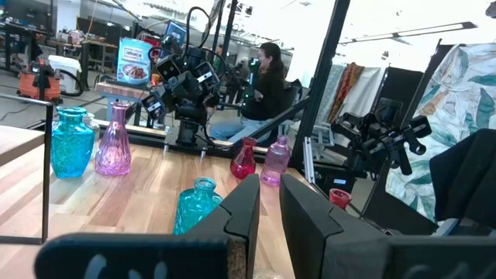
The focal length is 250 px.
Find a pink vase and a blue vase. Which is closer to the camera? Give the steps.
Pink vase: at (112, 160), depth ~ 50.9 cm
Blue vase: at (73, 136), depth ~ 44.6 cm
Depths: 44.6 < 50.9
Closer: blue vase
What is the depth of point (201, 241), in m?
0.035
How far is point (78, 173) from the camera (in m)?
0.476
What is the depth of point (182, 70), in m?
0.584
